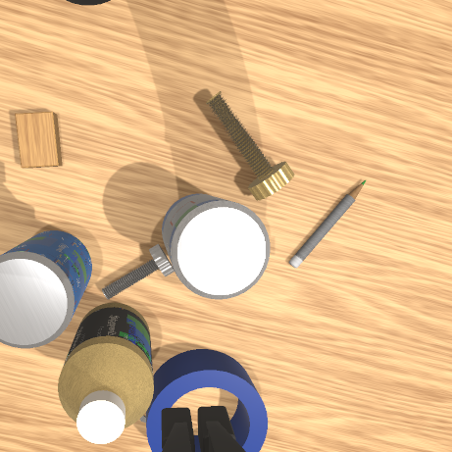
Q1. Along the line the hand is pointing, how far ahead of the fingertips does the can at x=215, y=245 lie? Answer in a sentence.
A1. The axial distance from the jaws to the can at x=215, y=245 is 0.134 metres.

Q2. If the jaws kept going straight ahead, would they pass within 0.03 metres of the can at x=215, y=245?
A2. no

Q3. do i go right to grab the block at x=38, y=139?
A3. no

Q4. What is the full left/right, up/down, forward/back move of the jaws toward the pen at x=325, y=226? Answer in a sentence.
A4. To bring the fingertips to the pen at x=325, y=226, the gripper must move 0.139 metres to the right, 0.054 metres up and 0.252 metres forward.

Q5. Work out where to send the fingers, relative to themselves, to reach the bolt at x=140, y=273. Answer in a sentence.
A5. My fingers reach the bolt at x=140, y=273 once I move 0.028 metres to the left, 0.014 metres up and 0.237 metres forward.

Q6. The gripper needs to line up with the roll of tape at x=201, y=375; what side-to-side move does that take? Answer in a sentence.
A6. The TCP must translate sideways to align with the roll of tape at x=201, y=375, by 0.024 metres to the right.

